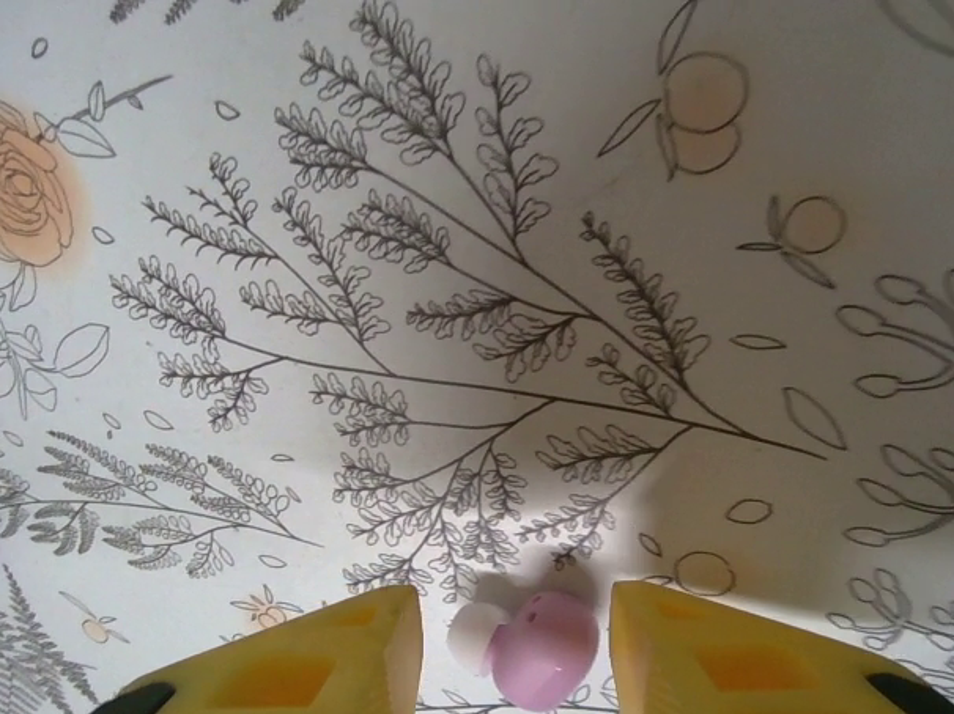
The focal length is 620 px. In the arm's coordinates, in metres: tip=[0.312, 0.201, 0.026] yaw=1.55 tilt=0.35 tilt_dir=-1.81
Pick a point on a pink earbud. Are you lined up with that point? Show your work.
Pink earbud: at (547, 650)
Spot straight below the gripper: (541, 557)
Offset right in the image ≈ 0.003 m
Offset up in the image ≈ -0.009 m
Image right, in the arm's axes = (cos(yaw), sin(yaw)) = (cos(1.55), sin(1.55)) = (0.021, 1.000)
Image up, in the arm's axes = (-sin(yaw), cos(yaw)) = (-1.000, 0.021)
Move = offset right · image right + offset up · image up = 0.003 · (0.021, 1.000) + (-0.009) · (-1.000, 0.021) = (0.009, 0.003) m
Target = tip + move = (0.312, 0.201) + (0.009, 0.003) = (0.321, 0.204) m
Length of the move = √(0.009² + 0.003²) = 0.009 m
Lined up (within 0.02 m)? 0.009 < 0.02, so yes
